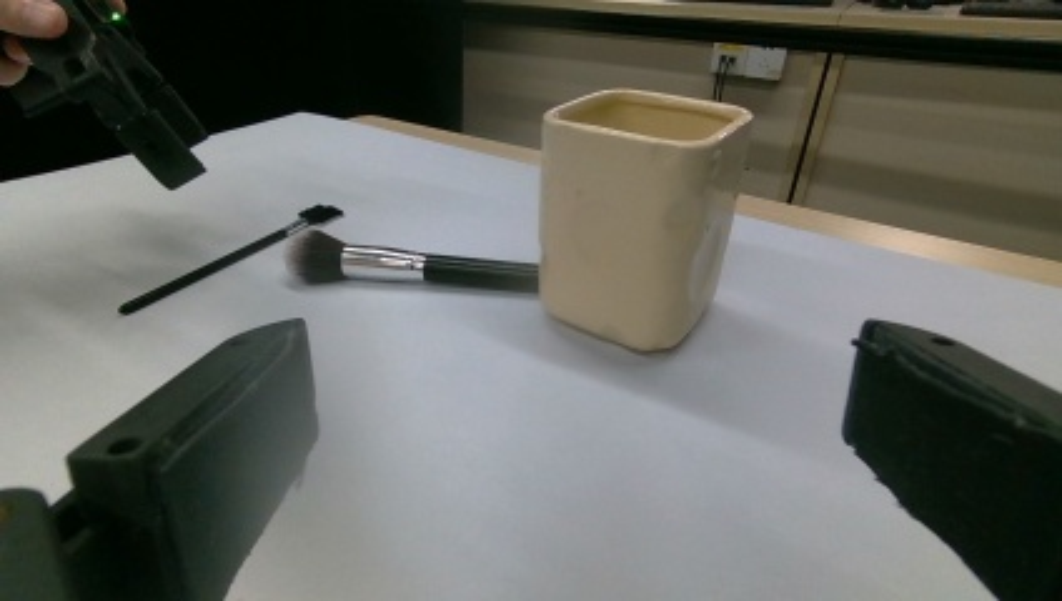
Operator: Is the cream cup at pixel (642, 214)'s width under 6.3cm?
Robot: No.
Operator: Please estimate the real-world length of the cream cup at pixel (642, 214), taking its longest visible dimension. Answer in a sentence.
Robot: I'd say 13.2cm.
